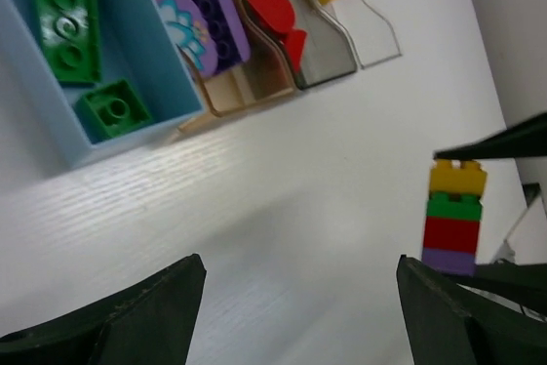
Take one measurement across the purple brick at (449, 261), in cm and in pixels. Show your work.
Real span ≈ 3.1 cm
Opposite edges: (421, 258), (475, 265)
Span in pixels = √((475 − 421)² + (265 − 258)²) = 54 px
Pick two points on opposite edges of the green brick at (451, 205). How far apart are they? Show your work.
Real span ≈ 3.0 cm
Opposite edges: (427, 204), (481, 208)
Span in pixels = √((481 − 427)² + (208 − 204)²) = 54 px
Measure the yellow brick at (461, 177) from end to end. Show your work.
Real span ≈ 3.1 cm
Opposite edges: (430, 175), (485, 179)
Span in pixels = √((485 − 430)² + (179 − 175)²) = 55 px
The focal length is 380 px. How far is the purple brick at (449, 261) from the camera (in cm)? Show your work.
Depth = focal length × real span ÷ span in pixels = 380 × 3.1 ÷ 54 = 21.8 cm
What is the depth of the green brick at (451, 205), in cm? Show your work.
Depth = focal length × real span ÷ span in pixels = 380 × 3.0 ÷ 54 = 21.1 cm
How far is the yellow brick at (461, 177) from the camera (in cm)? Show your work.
Depth = focal length × real span ÷ span in pixels = 380 × 3.1 ÷ 55 = 21.4 cm
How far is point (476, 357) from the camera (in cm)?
7.7
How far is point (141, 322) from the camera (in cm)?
9.7
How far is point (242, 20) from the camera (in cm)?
30.4
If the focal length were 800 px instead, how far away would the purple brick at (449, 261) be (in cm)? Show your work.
Depth = focal length × real span ÷ span in pixels = 800 × 3.1 ÷ 54 = 45.9 cm
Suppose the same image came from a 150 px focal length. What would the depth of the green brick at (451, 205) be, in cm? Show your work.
Depth = focal length × real span ÷ span in pixels = 150 × 3.0 ÷ 54 = 8.3 cm
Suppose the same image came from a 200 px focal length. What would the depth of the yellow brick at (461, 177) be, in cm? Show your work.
Depth = focal length × real span ÷ span in pixels = 200 × 3.1 ÷ 55 = 11.3 cm
